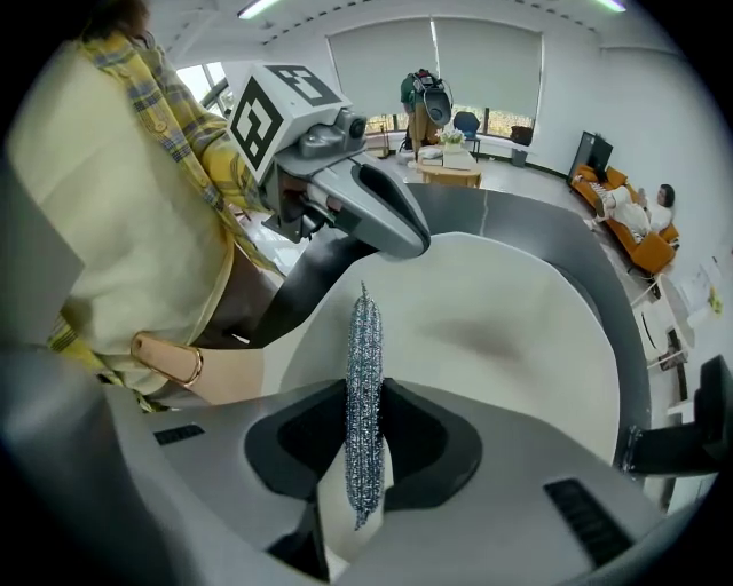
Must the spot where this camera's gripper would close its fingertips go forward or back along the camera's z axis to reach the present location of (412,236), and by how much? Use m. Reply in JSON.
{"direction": "forward", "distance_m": 0.023}

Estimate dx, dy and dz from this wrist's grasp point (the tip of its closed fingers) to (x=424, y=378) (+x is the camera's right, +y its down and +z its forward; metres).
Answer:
(0.071, 0.045, 0.074)

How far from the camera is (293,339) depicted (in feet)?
0.394

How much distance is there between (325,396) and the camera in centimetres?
8.1

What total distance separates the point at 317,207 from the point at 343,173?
3.4 centimetres

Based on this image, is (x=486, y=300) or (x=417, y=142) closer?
(x=486, y=300)

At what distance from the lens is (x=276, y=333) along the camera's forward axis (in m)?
0.163

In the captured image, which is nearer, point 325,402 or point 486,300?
point 325,402

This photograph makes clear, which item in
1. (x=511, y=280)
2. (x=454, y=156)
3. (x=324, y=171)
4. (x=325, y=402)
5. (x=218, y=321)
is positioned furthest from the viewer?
(x=454, y=156)

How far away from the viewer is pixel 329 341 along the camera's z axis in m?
0.137

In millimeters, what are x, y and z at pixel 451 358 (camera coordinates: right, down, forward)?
(100, 79, 188)

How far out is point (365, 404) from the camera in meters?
0.090

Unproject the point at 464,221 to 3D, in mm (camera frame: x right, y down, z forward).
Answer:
(134, -100, 213)

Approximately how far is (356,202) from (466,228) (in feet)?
0.555

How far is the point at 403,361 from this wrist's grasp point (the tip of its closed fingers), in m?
0.106

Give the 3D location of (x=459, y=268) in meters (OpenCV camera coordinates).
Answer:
(0.104, -0.028, 0.182)

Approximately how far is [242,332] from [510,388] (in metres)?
0.471

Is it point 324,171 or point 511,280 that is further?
point 511,280

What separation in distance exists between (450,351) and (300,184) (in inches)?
9.23

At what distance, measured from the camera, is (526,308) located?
16.3 cm

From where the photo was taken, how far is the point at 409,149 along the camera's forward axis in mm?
2397

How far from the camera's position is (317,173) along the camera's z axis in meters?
0.104

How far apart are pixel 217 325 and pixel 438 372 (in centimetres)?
38.4

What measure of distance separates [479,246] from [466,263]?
0.078ft

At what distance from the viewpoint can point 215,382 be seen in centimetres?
11.3

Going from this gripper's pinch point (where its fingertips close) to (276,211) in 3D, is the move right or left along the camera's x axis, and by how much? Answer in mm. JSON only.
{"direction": "left", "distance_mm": 68}

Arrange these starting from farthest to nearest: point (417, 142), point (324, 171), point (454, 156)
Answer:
1. point (417, 142)
2. point (454, 156)
3. point (324, 171)
